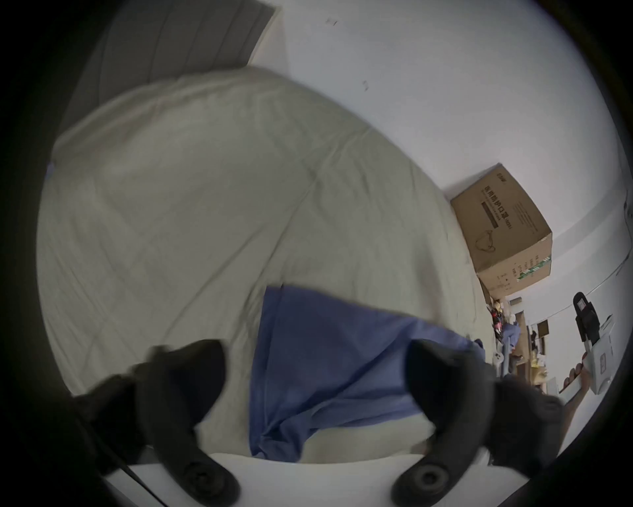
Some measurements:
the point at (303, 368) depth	16 cm.
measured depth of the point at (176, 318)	13 cm.
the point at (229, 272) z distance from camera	17 cm.
